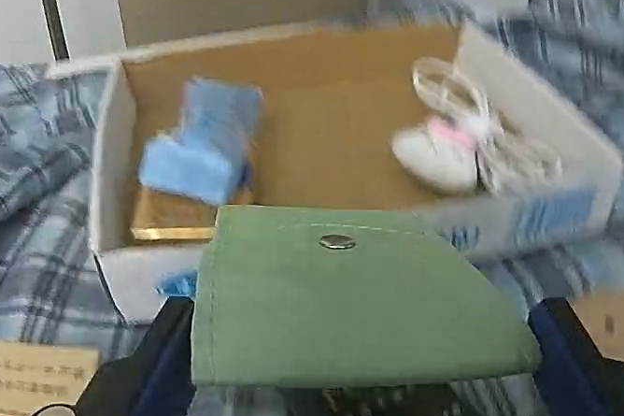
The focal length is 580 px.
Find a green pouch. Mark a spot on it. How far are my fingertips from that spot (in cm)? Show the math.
Where the fingertips would meet: pixel (366, 304), depth ≈ 13.1 cm
Green pouch: pixel (302, 297), depth ≈ 12.1 cm
Ahead = object depth − fingertip depth = 12.1 − 13.1 = -1.0 cm
Right of the fingertips ≈ -1.4 cm
Down from the fingertips ≈ -0.4 cm
Total distance = √(ahead² + right² + down²) = √((-1.0)² + (-1.4)² + (-0.4)²) = 1.8 cm
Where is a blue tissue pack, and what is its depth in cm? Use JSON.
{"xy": [198, 162], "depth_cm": 24.2}
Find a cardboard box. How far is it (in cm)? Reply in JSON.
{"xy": [338, 91], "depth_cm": 38.5}
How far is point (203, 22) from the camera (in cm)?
111.0
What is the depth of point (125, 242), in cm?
23.2
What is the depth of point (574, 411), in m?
0.085
